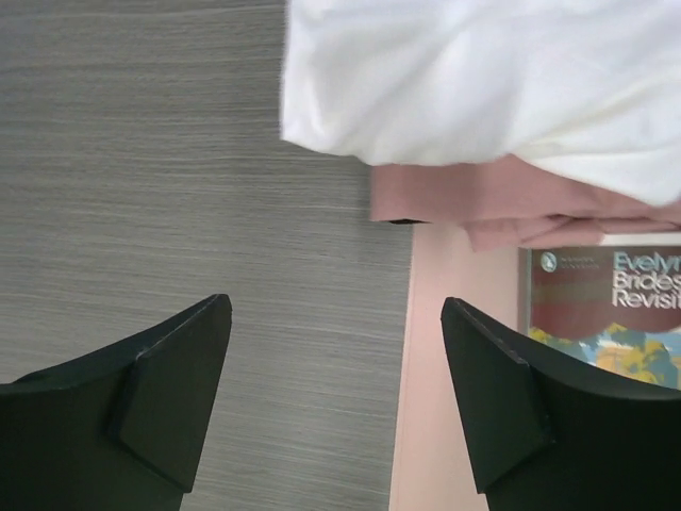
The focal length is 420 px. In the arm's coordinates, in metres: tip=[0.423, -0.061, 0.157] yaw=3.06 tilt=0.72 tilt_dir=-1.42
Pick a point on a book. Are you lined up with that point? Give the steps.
Book: at (603, 303)
Spot straight below the gripper: (379, 246)
Error right in the image ≈ 0.130 m
Error up in the image ≈ -0.023 m
Image right, in the arm's axes = (cos(yaw), sin(yaw)) = (cos(3.06), sin(3.06)) = (-0.997, 0.082)
Image up, in the arm's axes = (-sin(yaw), cos(yaw)) = (-0.082, -0.997)
Move = error right × image right + error up × image up = 0.130 × (-0.997, 0.082) + (-0.023) × (-0.082, -0.997) = (-0.128, 0.034) m
Goal = tip + move = (0.423, -0.061) + (-0.128, 0.034) = (0.295, -0.027) m
Length of the move = √((-0.128)² + 0.034²) = 0.132 m
Lined up (within 0.02 m)? 0.132 ≥ 0.02, so no
